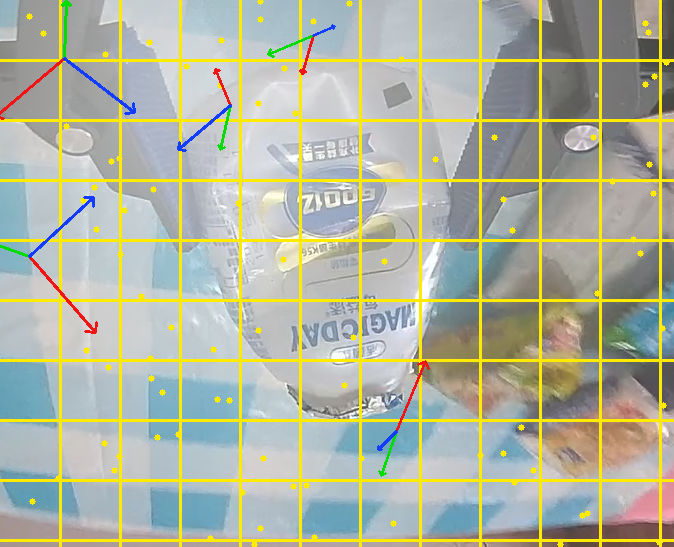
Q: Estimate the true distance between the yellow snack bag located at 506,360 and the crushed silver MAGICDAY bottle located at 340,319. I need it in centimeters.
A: It comes to 13.1 centimetres.
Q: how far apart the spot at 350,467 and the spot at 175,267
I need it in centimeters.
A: It comes to 18.5 centimetres.
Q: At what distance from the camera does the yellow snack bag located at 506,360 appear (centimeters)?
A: It's about 21.9 centimetres away.
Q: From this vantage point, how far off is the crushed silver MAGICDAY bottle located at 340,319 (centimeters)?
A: The depth is 11.5 centimetres.
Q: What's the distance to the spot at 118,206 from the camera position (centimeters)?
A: Roughly 19.4 centimetres.
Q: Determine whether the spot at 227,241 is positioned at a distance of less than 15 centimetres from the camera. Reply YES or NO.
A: YES
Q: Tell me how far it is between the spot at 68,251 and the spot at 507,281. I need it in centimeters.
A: roughly 19.3 centimetres
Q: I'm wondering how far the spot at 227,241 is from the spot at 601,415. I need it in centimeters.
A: Best guess: 20.6 centimetres.
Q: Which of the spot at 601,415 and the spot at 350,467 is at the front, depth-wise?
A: The spot at 601,415 is closer.
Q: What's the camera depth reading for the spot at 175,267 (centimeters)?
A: Maybe 21.5 centimetres.
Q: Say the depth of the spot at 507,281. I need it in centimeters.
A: Its depth is about 22.3 centimetres.
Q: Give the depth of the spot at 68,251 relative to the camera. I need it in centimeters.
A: The spot at 68,251 sits about 20.1 centimetres away.
